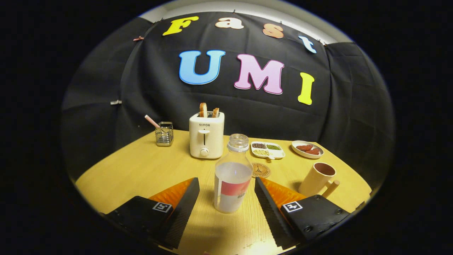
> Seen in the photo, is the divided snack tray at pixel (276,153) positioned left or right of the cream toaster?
right
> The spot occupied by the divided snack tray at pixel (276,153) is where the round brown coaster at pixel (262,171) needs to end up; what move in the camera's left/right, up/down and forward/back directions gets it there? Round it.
10 centimetres to the right, then 4 centimetres up, then 13 centimetres forward
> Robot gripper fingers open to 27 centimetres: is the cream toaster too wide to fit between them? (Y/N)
N
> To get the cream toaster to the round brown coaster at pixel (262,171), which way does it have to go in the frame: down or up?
down
